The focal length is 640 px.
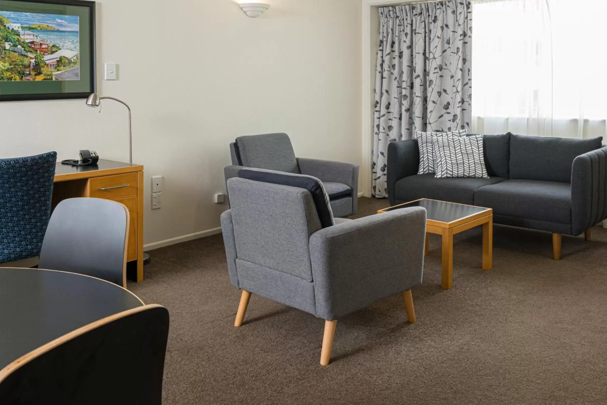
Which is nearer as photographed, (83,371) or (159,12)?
(83,371)

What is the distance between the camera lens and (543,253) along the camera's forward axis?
15.9 feet

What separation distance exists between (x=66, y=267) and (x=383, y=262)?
5.03 ft

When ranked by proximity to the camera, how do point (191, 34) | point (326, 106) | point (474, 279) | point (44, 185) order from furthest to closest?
point (326, 106)
point (191, 34)
point (474, 279)
point (44, 185)

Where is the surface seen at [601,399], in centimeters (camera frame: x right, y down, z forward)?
(124, 82, 265)

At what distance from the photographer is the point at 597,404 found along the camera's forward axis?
2614 millimetres

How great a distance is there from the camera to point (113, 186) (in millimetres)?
4225

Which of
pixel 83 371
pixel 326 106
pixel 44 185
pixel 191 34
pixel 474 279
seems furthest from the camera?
pixel 326 106

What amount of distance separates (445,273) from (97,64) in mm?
2829

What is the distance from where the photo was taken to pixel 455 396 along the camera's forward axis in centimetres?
272

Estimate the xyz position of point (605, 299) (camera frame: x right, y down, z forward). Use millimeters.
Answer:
(1834, 585, 3851)

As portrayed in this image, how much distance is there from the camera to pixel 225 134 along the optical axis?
18.5 feet

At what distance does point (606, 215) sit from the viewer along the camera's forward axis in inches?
198

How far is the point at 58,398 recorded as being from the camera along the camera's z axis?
991 mm

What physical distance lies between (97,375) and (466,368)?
89.3 inches

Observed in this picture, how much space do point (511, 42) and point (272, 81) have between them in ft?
7.53

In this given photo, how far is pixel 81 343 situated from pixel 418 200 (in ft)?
13.9

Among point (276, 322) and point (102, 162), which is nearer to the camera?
point (276, 322)

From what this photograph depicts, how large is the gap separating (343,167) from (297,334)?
2.36 meters

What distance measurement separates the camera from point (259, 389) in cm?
282

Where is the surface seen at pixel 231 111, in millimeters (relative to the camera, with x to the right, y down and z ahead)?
(-628, -801, 5674)

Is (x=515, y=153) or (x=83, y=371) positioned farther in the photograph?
(x=515, y=153)

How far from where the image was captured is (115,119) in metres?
4.82
